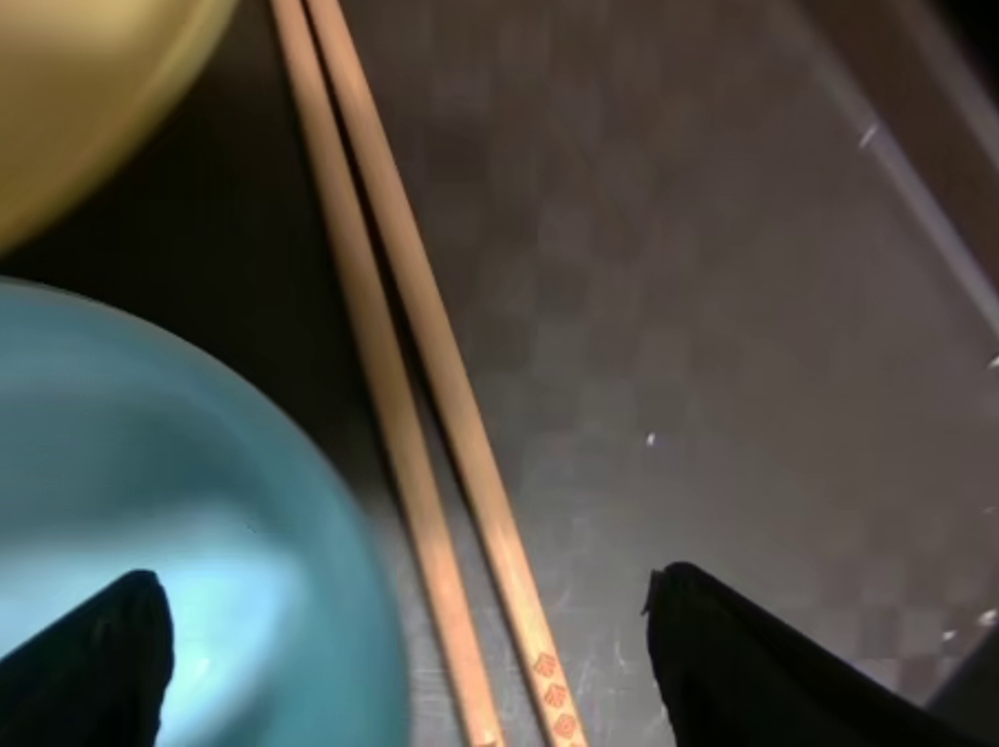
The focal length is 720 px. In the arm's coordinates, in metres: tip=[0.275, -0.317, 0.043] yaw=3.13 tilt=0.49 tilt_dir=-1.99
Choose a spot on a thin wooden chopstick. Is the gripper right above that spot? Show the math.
Thin wooden chopstick: at (457, 408)
Spot straight below the gripper: (347, 520)
Error right in the image ≈ 0.023 m
Error up in the image ≈ 0.021 m
Image right, in the arm's axes = (cos(yaw), sin(yaw)) = (cos(3.13), sin(3.13)) = (-1.000, 0.012)
Image up, in the arm's axes = (-sin(yaw), cos(yaw)) = (-0.012, -1.000)
Move = error right · image right + error up · image up = 0.023 · (-1.000, 0.012) + 0.021 · (-0.012, -1.000) = (-0.023, -0.021) m
New position = tip + move = (0.275, -0.317) + (-0.023, -0.021) = (0.252, -0.338) m
Distance to move = √((-0.023)² + (-0.021)²) = 0.031 m
Lined up (within 0.02 m)? 0.031 ≥ 0.02, so no
